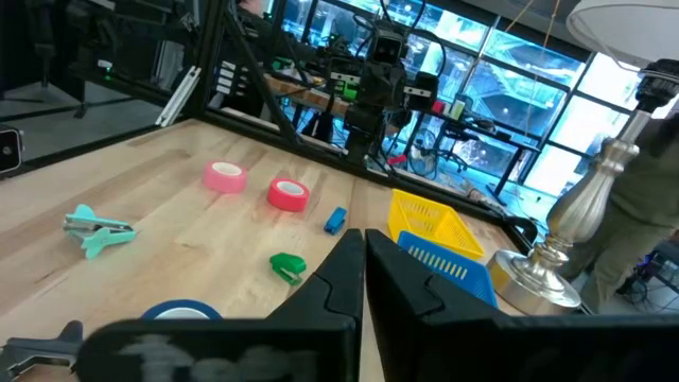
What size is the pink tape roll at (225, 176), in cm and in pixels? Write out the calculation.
Physical size ≈ 5.7 cm
Edges: (204, 175), (245, 180)
Size in pixels = sqrt((245 - 204)^2 + (180 - 175)^2) = 41 px
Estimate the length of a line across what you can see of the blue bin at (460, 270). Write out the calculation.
Physical size ≈ 11.9 cm
Edges: (400, 235), (492, 288)
Size in pixels = sqrt((492 - 400)^2 + (288 - 235)^2) = 106 px
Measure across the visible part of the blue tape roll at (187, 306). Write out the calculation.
Physical size ≈ 4.5 cm
Edges: (149, 309), (213, 309)
Size in pixels = 213 - 149 = 64 px
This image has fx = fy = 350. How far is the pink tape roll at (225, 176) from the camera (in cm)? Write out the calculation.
Distance = focal length * physical size / size in pixels = 350 * 5.7 / 41 = 48.7 cm
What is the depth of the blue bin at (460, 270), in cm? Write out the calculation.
Distance = focal length * physical size / size in pixels = 350 * 11.9 / 106 = 39.3 cm
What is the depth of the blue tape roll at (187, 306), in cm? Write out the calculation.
Distance = focal length * physical size / size in pixels = 350 * 4.5 / 64 = 24.6 cm
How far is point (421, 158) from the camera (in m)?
4.196
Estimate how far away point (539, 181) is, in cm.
456.9
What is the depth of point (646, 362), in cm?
3.5
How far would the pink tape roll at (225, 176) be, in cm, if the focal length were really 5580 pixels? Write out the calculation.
Distance = focal length * physical size / size in pixels = 5580 * 5.7 / 41 = 775.8 cm
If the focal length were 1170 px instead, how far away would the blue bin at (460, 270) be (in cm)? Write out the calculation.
Distance = focal length * physical size / size in pixels = 1170 * 11.9 / 106 = 131.3 cm
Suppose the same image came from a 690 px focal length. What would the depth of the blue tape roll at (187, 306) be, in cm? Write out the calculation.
Distance = focal length * physical size / size in pixels = 690 * 4.5 / 64 = 48.5 cm
